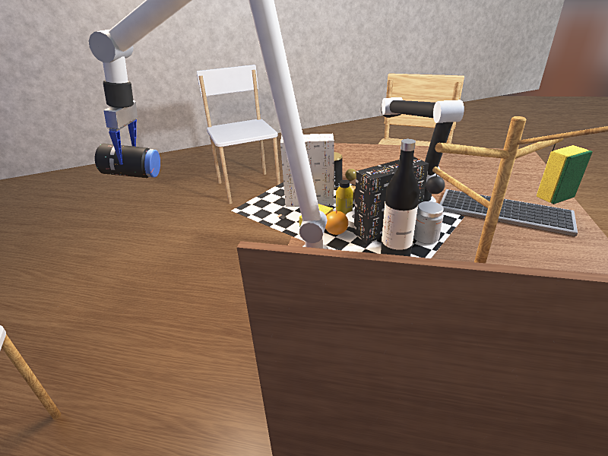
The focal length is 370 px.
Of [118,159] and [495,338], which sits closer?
[495,338]

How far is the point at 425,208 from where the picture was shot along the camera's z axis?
0.951 meters

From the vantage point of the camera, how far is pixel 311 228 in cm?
85.6

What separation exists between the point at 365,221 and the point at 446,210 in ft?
1.026

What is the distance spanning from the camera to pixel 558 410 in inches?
28.46

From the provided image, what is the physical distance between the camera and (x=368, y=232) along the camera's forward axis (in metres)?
0.975

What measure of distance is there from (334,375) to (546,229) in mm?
707

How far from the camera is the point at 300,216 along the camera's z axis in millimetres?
1063

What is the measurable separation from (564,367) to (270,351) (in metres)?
0.563

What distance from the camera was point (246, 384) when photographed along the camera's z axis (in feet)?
4.693

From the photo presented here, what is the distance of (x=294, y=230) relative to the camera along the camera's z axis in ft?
3.507

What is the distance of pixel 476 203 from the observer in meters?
1.125

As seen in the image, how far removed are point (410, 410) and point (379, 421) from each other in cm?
9.2

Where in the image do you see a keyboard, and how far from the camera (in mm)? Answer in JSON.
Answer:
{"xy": [514, 213], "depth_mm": 1067}

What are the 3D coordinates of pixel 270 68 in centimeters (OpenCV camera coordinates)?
(-6.2, -30.0, 69.1)

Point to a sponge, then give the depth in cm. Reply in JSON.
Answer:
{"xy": [563, 174], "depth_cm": 66.4}

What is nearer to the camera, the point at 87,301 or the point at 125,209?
the point at 87,301

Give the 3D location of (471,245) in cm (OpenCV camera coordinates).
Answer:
(44.2, 4.7, 97.2)

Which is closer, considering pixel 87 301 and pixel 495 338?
pixel 495 338

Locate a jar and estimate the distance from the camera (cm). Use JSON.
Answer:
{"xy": [131, 161], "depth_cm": 86.2}
